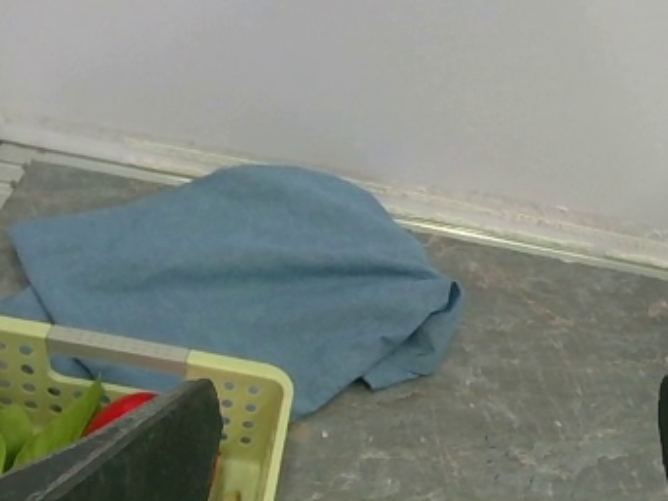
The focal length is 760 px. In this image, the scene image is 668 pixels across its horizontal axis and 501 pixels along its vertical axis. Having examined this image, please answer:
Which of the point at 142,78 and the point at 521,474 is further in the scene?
the point at 142,78

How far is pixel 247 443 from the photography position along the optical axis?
49.3cm

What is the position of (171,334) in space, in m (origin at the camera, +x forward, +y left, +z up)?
(0.578, 0.117, -0.063)

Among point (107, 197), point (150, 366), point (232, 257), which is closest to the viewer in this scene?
point (150, 366)

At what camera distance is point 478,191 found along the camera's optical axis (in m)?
0.781

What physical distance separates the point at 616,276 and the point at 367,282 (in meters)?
0.303

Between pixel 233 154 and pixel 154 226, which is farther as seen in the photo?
pixel 233 154

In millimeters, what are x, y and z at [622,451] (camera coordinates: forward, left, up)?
(571, -229, -160)

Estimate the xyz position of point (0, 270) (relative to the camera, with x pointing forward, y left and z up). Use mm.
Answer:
(627, 255, -17)

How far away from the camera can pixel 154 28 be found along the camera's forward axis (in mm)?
704

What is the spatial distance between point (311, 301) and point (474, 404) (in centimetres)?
15.2

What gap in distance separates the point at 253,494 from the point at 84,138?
0.428 meters

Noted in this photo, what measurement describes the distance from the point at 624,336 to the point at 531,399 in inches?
5.73

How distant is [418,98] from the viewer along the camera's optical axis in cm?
72.2

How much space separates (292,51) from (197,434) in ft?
1.984

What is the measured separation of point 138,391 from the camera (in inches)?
18.84

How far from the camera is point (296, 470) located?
1.684 ft

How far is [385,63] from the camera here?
704 millimetres

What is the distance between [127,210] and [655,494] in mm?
483

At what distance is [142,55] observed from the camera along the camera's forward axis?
2.364 feet

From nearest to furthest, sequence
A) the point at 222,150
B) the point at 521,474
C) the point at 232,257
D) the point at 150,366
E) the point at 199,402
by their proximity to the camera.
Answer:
the point at 199,402, the point at 150,366, the point at 521,474, the point at 232,257, the point at 222,150

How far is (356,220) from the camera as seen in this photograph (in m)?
0.660

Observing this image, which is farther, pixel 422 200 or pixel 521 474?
pixel 422 200
